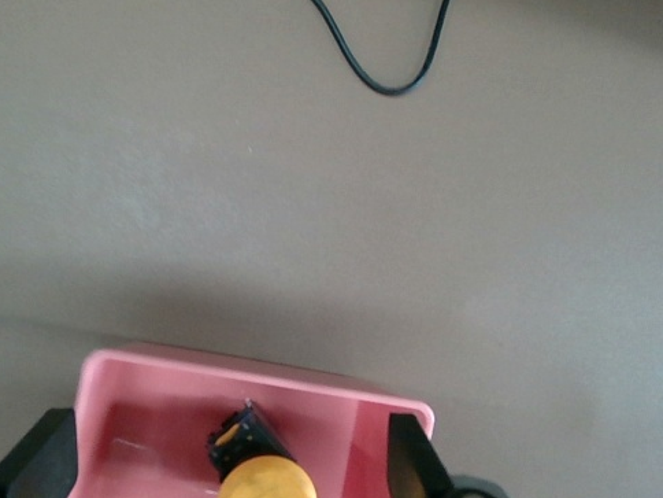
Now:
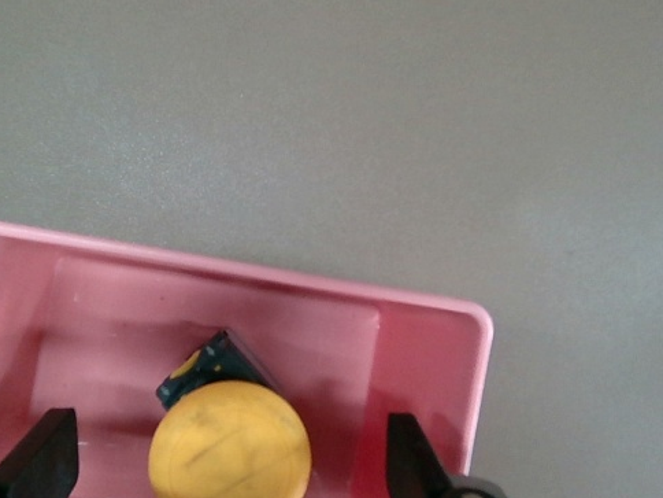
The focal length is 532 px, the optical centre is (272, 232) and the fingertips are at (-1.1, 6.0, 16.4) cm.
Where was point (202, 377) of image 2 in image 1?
[239, 445]
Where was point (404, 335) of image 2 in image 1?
[376, 414]
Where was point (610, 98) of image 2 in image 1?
[531, 227]
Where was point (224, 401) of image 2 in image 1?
[265, 470]
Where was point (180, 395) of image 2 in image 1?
[229, 460]
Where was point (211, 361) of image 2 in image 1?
[246, 433]
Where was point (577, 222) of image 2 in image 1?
[505, 319]
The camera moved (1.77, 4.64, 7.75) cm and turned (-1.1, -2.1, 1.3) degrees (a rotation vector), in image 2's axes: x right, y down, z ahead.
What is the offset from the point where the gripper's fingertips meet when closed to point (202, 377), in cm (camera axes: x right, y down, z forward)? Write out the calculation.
Match in image 1: (239, 445)
Lens distortion: small
Corrected for the turn = (239, 445) rotated by (1.1, 2.1, -1.3) degrees = (263, 433)
Shift in x = 263 - 202 = 61 px
Pixels from centre = 263 - 272 = -9 px
Depth = (focal length × move right - pixels from centre × move ahead) / shift = (532 × 1.77 - (-9) × 7.75) / 61 = (941.64 - (-69.75)) / 61 = 1011.39 / 61 = 16.6 cm
Right of the camera = (x - centre x) × depth / focal length = (202 - 272) × 16.6 / 532 = -2.2 cm
Down from the camera = (y - centre y) × depth / focal length = (377 - 232) × 16.6 / 532 = 4.5 cm
From the fingertips = (right, down, depth) - fingertips = (-2.2, 4.5, 16.6) - (-1.1, 6.0, 16.4) = (-1.1, -1.5, 0.2) cm
Between the fingers? maybe
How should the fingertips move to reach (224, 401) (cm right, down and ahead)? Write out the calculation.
Match in image 1: (265, 470)
Lens distortion: small
Corrected for the turn = (265, 470) rotated by (1.1, 2.1, -1.3) degrees = (290, 458)
Shift in x = 290 - 224 = 66 px
Pixels from centre = 290 - 272 = 18 px
Depth = (focal length × move right - pixels from centre × move ahead) / shift = (532 × 1.77 - 18 × 7.75) / 66 = (941.64 - 139.5) / 66 = 802.14 / 66 = 12.2 cm
Right of the camera = (x - centre x) × depth / focal length = (224 - 272) × 12.2 / 532 = -1.1 cm
Down from the camera = (y - centre y) × depth / focal length = (401 - 232) × 12.2 / 532 = 3.9 cm
From the fingertips = (right, down, depth) - fingertips = (-1.1, 3.9, 12.2) - (-1.1, 6.0, 16.4) = (0.0, -2.1, -4.2) cm
Between the fingers? no
